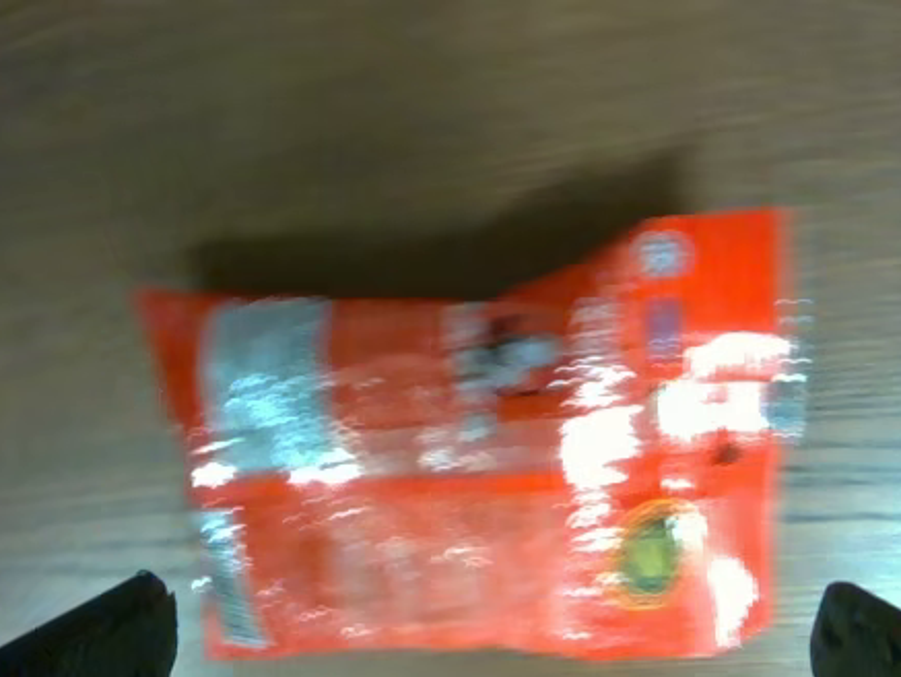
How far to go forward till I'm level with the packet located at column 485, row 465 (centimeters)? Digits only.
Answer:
6.3
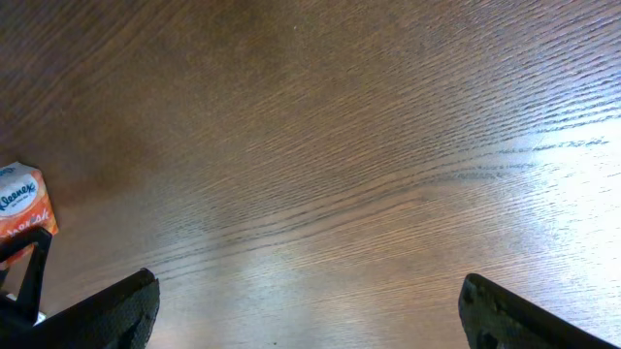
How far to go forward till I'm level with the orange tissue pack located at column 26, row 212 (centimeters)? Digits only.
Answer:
15.2
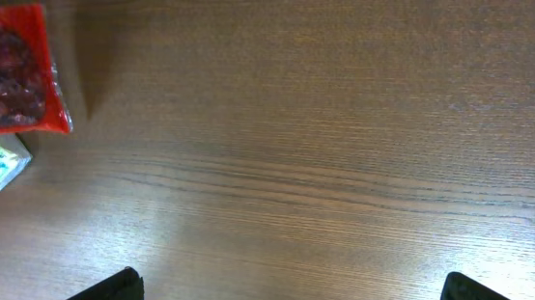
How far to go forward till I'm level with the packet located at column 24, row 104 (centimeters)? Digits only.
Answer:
20.2
